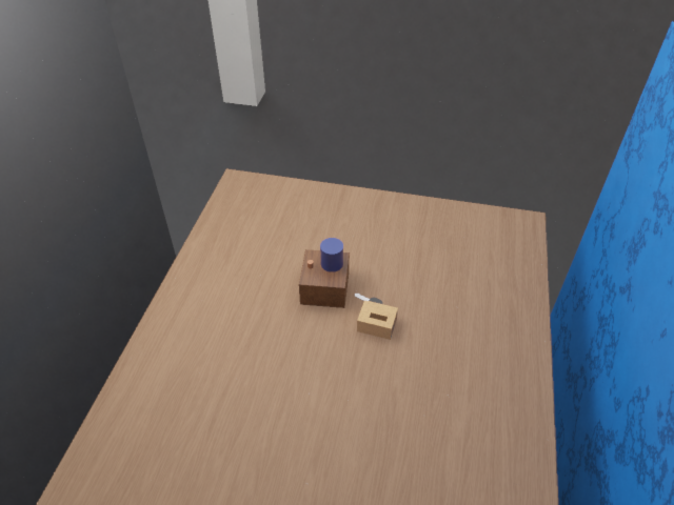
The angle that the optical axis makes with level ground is 46 degrees.
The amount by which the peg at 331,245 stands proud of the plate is 2 inches.
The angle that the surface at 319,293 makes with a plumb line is 0 degrees.
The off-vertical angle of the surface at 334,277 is 88 degrees.
